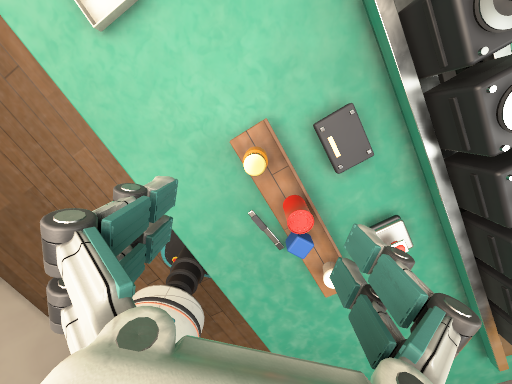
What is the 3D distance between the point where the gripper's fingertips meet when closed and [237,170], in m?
0.386

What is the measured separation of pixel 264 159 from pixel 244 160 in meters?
0.039

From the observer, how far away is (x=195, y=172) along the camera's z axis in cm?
52.4

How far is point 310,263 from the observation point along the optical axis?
59.0 centimetres

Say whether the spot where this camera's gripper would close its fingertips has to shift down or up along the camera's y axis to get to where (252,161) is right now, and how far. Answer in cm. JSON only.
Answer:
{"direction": "up", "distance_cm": 8.8}

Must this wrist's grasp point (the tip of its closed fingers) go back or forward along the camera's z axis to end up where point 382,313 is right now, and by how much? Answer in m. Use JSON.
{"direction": "back", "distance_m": 0.039}

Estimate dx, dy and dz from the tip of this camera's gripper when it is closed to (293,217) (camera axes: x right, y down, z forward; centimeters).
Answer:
(7.8, 2.7, 29.9)

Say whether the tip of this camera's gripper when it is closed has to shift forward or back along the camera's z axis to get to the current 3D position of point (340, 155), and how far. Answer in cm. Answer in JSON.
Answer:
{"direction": "forward", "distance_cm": 32.1}

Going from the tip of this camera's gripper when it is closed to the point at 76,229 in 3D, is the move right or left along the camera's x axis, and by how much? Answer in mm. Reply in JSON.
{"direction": "left", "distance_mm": 62}

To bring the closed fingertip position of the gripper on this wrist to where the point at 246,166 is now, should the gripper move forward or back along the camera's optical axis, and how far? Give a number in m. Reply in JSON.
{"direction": "forward", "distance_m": 0.266}

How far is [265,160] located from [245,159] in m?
0.039

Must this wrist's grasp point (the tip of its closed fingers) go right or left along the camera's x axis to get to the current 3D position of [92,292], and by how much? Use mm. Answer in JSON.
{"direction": "left", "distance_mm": 45}

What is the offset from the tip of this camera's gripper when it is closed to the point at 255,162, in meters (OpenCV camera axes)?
(-0.003, -0.086, 0.263)

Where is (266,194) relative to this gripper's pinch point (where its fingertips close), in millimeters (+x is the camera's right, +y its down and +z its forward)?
(24, -21, 380)

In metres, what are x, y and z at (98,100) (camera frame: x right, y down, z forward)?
(-0.360, -0.209, 0.475)

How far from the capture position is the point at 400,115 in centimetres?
46.9

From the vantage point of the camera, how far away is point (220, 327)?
5.655 feet

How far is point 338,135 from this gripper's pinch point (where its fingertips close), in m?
0.387

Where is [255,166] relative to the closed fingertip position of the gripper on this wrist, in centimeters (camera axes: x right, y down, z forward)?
(-0.3, -7.8, 26.6)

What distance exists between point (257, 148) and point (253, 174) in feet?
0.224
